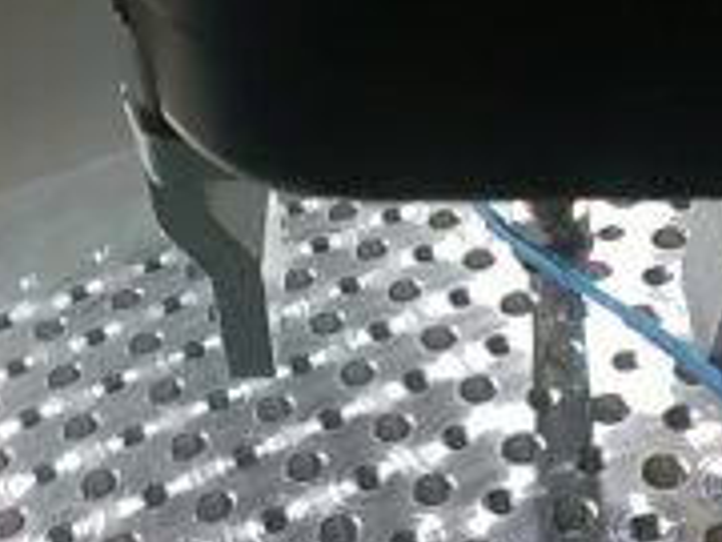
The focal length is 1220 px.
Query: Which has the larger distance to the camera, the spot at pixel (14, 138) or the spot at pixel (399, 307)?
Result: The farther one is the spot at pixel (14, 138).
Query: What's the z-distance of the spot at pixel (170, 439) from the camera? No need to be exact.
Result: I'd estimate 26 cm.
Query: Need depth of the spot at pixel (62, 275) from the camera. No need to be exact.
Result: About 32 cm.
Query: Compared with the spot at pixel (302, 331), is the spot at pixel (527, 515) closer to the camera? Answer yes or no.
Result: yes
